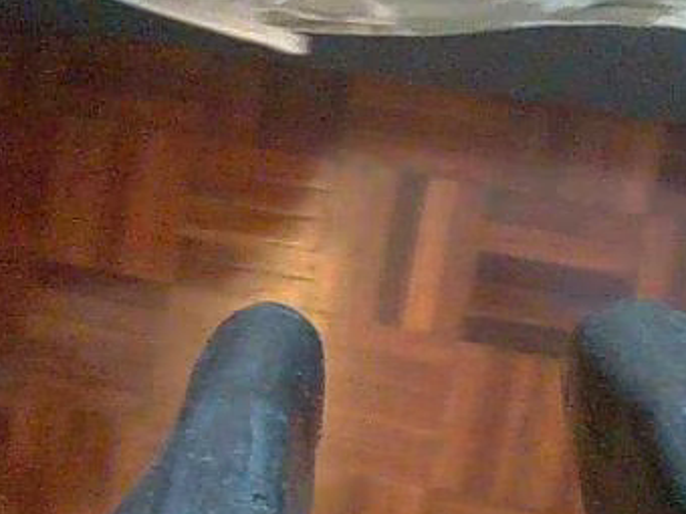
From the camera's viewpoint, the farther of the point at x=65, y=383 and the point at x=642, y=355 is the point at x=65, y=383.
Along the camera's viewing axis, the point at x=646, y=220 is 64.7 centimetres out.
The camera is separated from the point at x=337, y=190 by 69.6 centimetres.
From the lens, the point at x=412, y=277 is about 68.7 centimetres away.
